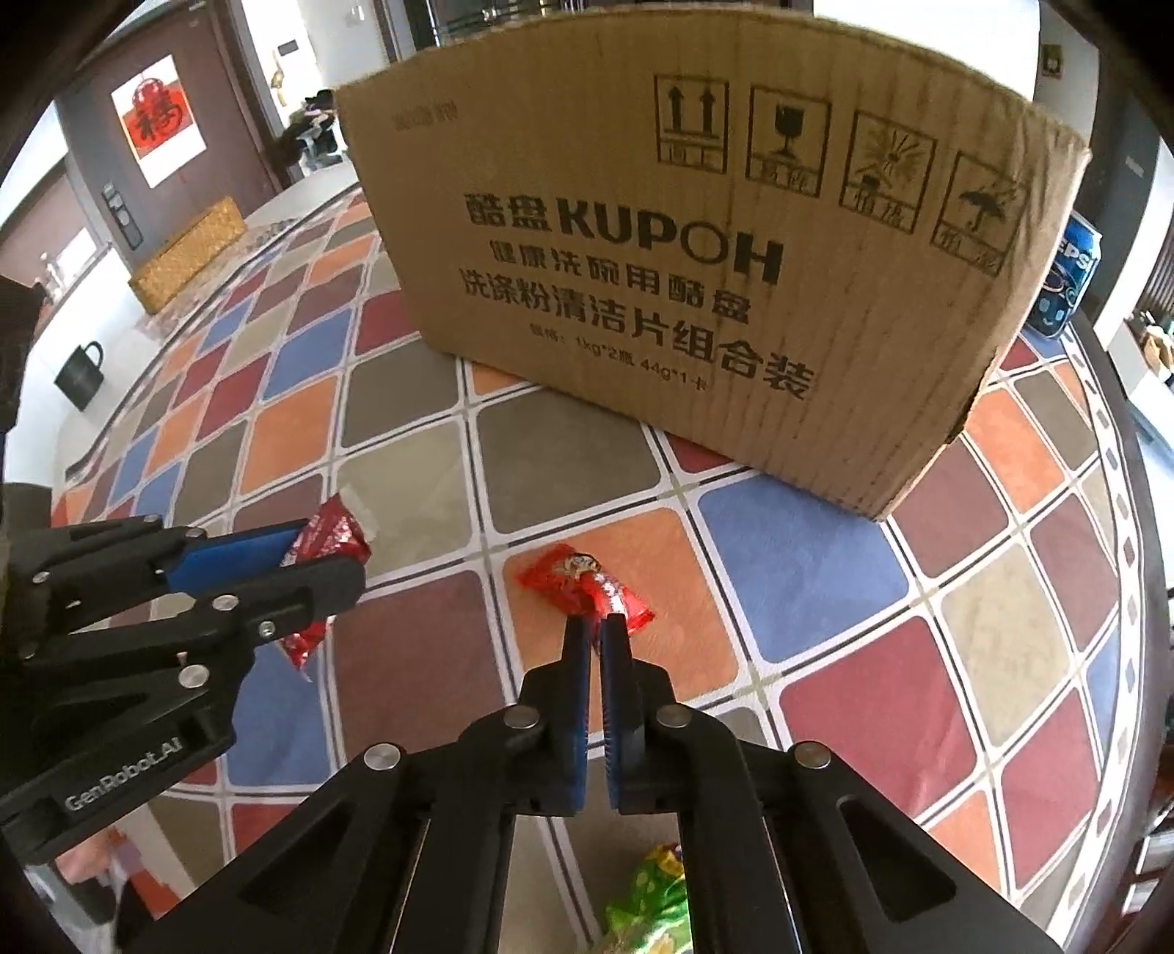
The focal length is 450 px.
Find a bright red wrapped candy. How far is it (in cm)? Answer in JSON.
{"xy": [569, 579], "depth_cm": 14.2}
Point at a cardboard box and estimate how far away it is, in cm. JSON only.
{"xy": [698, 293], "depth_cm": 11.1}
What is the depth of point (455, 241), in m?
0.139
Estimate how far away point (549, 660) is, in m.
0.141
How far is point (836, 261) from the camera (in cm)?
8.0
